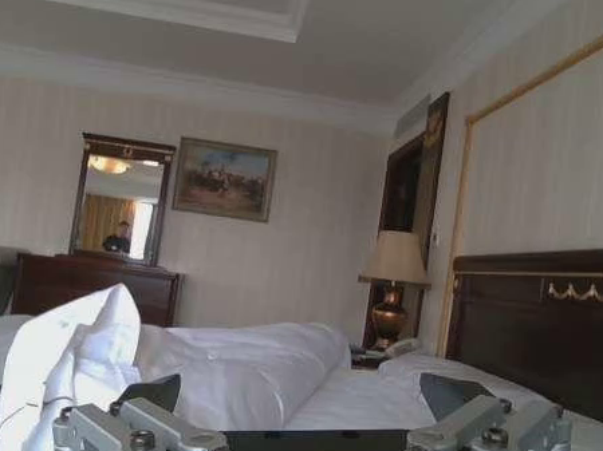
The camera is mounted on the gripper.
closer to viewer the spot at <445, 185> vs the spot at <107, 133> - the spot at <445, 185>
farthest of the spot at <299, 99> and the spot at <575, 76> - the spot at <299, 99>
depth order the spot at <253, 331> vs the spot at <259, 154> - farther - the spot at <259, 154>
